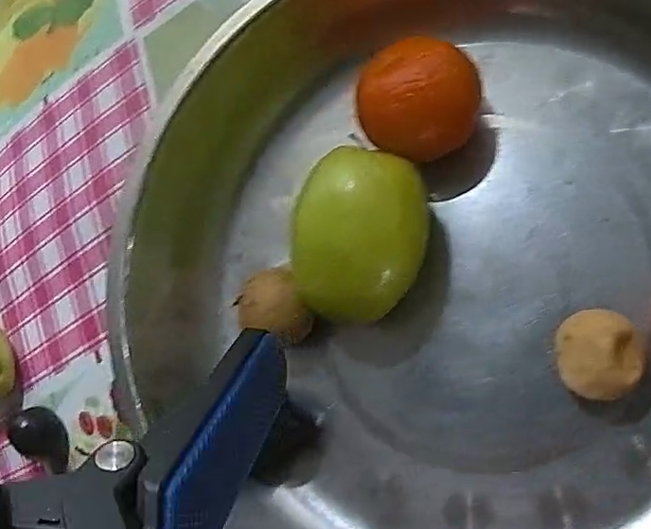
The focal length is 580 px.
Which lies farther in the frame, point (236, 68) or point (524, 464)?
point (236, 68)

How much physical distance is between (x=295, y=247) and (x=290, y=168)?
1.92 inches

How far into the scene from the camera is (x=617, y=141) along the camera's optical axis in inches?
6.49

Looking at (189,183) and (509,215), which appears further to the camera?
(189,183)

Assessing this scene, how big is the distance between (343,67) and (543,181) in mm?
81

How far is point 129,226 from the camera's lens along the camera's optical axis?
0.624ft

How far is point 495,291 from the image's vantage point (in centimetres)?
17.5

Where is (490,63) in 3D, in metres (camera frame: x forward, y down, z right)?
(0.184, -0.068, 0.055)

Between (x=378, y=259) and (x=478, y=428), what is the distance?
0.063 m

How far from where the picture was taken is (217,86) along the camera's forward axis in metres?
0.192

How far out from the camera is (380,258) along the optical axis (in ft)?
0.510

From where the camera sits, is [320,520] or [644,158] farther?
[320,520]

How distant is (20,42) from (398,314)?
0.265 meters

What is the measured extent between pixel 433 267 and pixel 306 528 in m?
0.097

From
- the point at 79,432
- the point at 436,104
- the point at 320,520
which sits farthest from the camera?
the point at 79,432

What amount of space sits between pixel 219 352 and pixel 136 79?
128 millimetres

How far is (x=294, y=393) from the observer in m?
0.195

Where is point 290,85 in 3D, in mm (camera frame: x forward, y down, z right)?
(200, -62, -14)

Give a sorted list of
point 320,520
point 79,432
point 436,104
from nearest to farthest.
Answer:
point 436,104 < point 320,520 < point 79,432

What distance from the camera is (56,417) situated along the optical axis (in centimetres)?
23.0

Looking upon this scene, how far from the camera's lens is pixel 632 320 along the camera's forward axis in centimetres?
15.7

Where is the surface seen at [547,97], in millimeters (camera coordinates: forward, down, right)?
(175, -55, 72)

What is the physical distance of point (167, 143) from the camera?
192 mm
